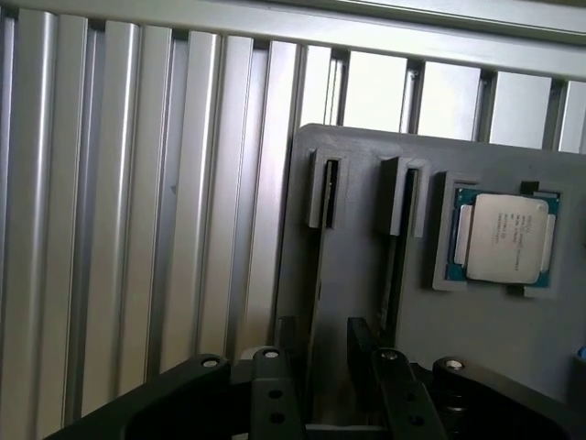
Edge to edge, the processor chip at (x=509, y=224) spans 3.7 centimeters.
Looking through the camera, the processor chip at (x=509, y=224) is about 17.1 centimeters away.
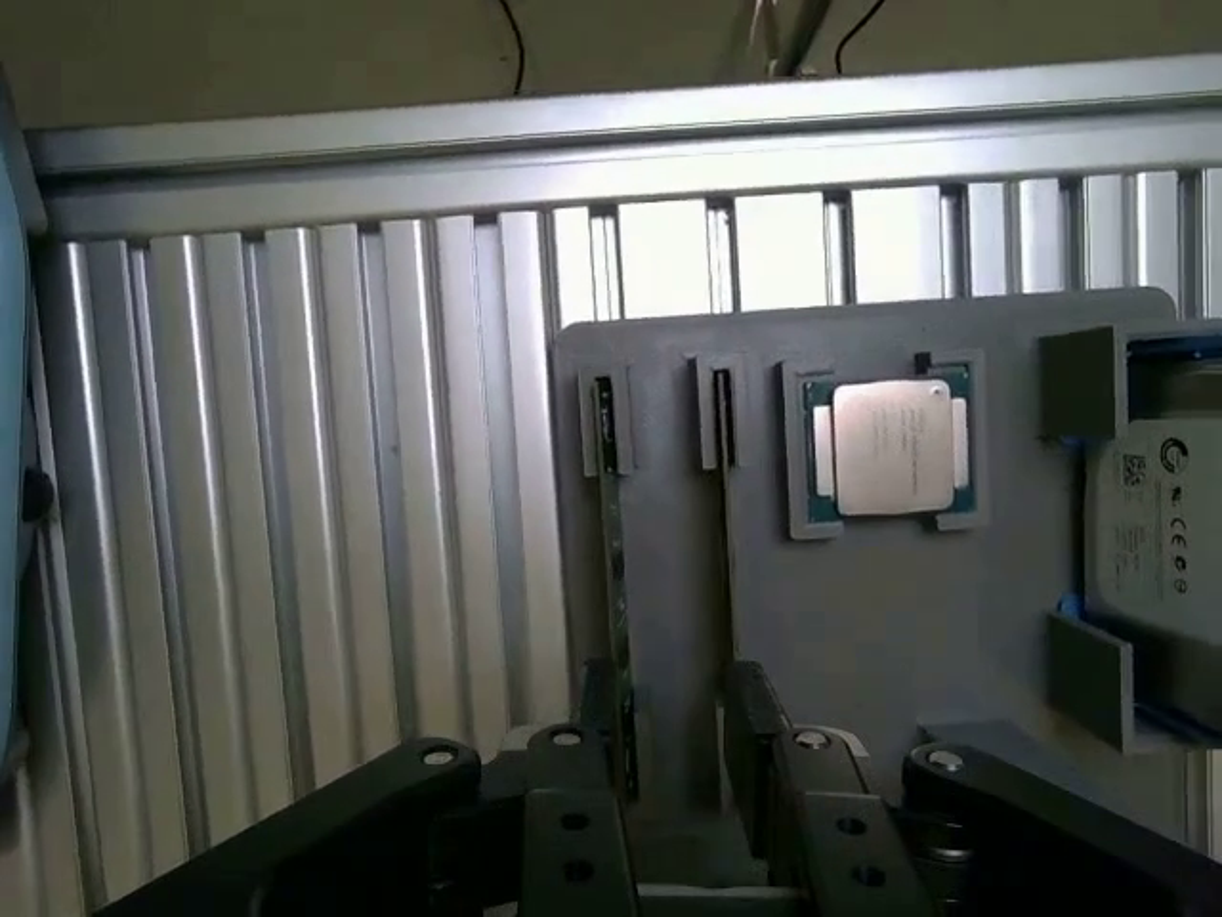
Looking through the camera, the processor chip is about 23.6 centimeters away.
